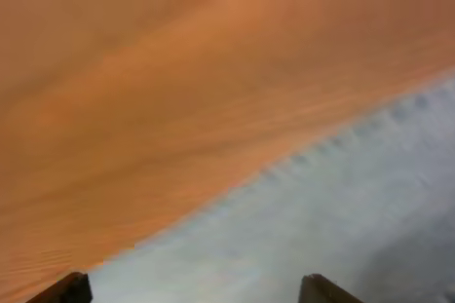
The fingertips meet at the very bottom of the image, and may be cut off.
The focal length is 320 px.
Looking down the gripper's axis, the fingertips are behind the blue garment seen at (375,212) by 114 millimeters.
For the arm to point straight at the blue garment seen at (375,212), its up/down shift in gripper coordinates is 43 millimeters down.
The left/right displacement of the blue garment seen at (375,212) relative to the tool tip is 124 millimeters right.
